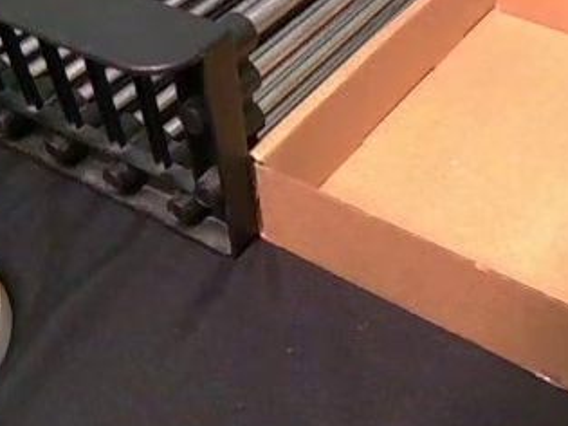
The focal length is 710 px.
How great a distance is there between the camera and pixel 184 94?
0.22m

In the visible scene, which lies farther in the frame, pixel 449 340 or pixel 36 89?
pixel 36 89

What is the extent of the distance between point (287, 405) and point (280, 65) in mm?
116

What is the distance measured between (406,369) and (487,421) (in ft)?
0.10

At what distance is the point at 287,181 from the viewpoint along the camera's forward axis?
23.7 cm

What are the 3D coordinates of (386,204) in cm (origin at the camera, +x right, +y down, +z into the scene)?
(4.1, -0.3, 27.9)

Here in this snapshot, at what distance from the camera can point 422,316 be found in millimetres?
238

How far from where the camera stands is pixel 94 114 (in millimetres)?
298

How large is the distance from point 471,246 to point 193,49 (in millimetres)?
124

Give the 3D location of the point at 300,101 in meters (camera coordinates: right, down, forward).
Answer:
(0.007, -0.040, 0.272)

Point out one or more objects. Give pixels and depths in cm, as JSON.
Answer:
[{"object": "brown box", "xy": [549, 352], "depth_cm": 20.8}]

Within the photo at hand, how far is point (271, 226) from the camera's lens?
262 mm

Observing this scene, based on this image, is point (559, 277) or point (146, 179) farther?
point (146, 179)

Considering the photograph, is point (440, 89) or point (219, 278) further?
point (440, 89)

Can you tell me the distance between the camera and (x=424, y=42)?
0.32 meters

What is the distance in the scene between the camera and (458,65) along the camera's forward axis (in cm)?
34.2

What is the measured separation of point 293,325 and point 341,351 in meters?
0.02

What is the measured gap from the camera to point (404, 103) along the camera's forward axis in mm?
324
